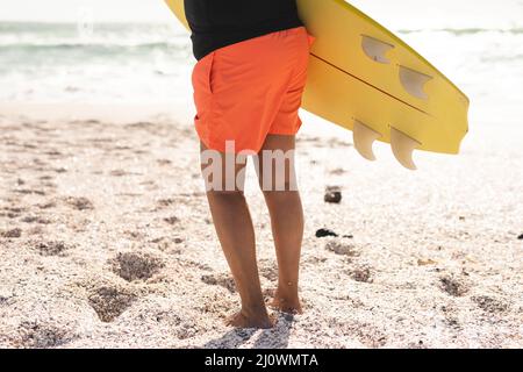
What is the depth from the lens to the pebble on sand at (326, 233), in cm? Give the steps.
Opposite edges: (315, 235), (337, 234)
True span across the view ~ 10.0 cm
Apparent span = sqrt((337 - 315)**2 + (235 - 234)**2) = 22 px
Focal length ~ 670 px
Depth = focal length * true span / apparent span = 670 * 10.0 / 22 = 304.5 cm
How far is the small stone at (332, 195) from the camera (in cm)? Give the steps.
Opposite edges: (323, 196), (342, 196)
True span across the view ~ 9.8 cm
Apparent span = 342 - 323 = 19 px
Depth = focal length * true span / apparent span = 670 * 9.8 / 19 = 345.6 cm
